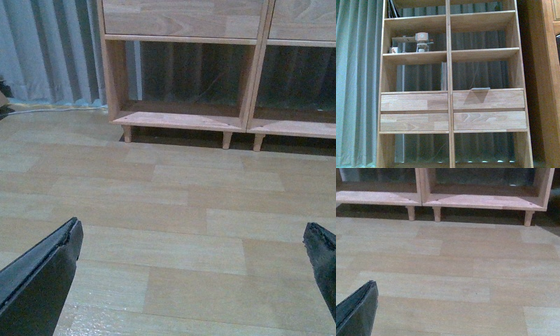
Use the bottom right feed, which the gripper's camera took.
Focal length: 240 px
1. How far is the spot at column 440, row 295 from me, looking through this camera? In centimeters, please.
The spot at column 440, row 295 is at a depth of 82.2cm.
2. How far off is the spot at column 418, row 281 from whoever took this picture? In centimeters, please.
The camera is separated from the spot at column 418, row 281 by 88.1cm.
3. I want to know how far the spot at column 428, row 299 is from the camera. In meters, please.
The estimated depth of the spot at column 428, row 299 from the camera is 0.811m.
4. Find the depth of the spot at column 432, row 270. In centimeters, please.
The camera is separated from the spot at column 432, row 270 by 92.5cm.
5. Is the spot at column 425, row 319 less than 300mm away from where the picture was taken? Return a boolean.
false
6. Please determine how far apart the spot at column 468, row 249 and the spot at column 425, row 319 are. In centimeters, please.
The vector from the spot at column 468, row 249 to the spot at column 425, row 319 has a length of 39.1cm.
